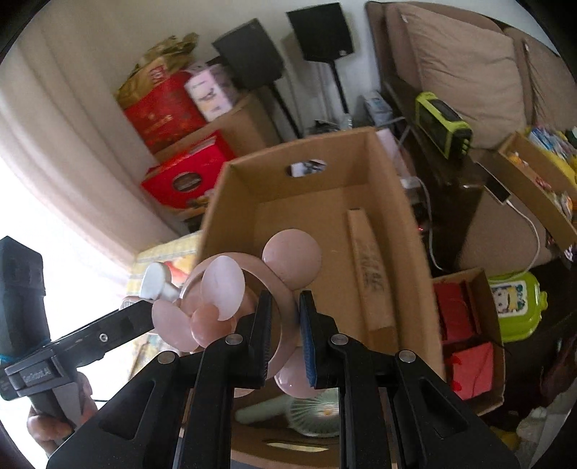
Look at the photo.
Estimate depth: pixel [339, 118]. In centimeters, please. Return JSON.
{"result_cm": 89}
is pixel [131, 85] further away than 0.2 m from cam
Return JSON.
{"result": true}
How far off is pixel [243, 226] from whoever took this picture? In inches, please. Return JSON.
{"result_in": 14}
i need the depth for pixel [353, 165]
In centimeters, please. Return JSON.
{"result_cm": 32}
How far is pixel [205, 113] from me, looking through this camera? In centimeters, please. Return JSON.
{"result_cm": 59}
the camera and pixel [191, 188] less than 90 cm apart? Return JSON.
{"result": true}
